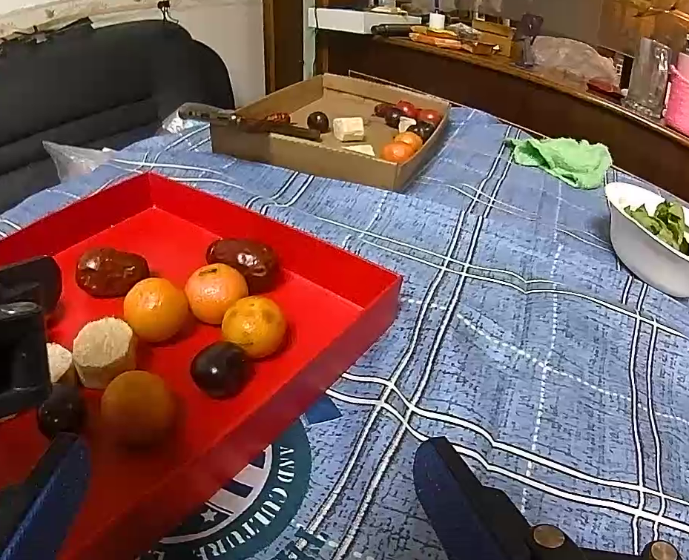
Query: Which is closest to the camera between the point at (83, 463) and the crumpled green rag at (562, 159)?
Options: the point at (83, 463) | the crumpled green rag at (562, 159)
Result: the point at (83, 463)
Query: Which is closest to the camera between the point at (577, 448) and the point at (454, 227)?
Options: the point at (577, 448) | the point at (454, 227)
Result: the point at (577, 448)
Query: Which is closest to the camera between the point at (397, 50) and the point at (513, 516)?
Options: the point at (397, 50) | the point at (513, 516)
Result: the point at (513, 516)
Query: Which is closest to the camera between the point at (190, 87) and the point at (104, 380)?
Options: the point at (104, 380) | the point at (190, 87)
Result: the point at (104, 380)
Query: Kindly provide the distance between the crumpled green rag at (562, 159) and the point at (190, 87).
Options: 580 mm | 320 mm | 176 mm | 1052 mm
Result: 1052 mm
